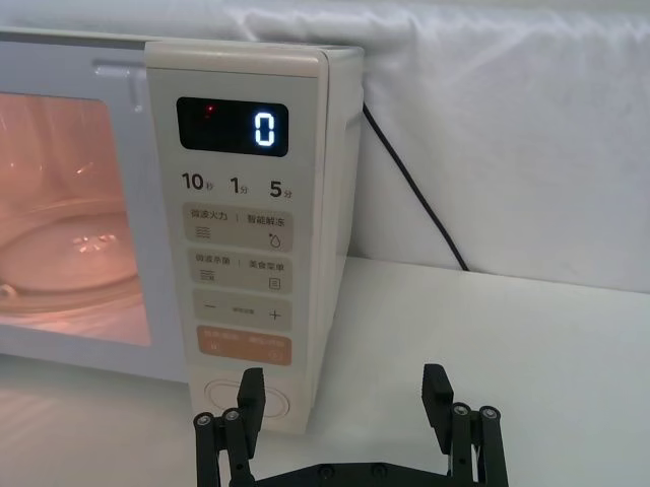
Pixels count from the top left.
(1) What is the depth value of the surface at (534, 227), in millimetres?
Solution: Around 474 millimetres
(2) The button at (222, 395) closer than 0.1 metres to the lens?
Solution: No
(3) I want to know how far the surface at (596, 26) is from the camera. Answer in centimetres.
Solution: Around 37.0 centimetres
